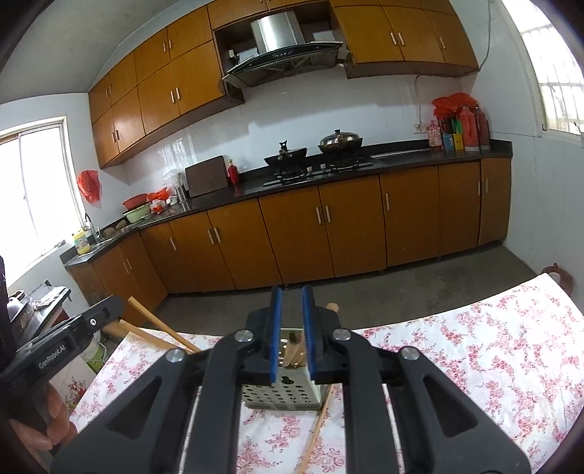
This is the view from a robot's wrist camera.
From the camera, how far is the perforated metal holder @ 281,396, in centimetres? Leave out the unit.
25

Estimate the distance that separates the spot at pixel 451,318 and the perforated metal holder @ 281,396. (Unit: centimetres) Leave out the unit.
34

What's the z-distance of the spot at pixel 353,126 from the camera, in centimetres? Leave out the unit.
155

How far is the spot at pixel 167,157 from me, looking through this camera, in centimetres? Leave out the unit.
184

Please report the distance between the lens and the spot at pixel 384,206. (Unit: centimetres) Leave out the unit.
125

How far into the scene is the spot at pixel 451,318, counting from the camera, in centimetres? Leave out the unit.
33

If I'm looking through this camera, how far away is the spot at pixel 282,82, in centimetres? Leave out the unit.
147

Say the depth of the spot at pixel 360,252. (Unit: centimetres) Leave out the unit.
139

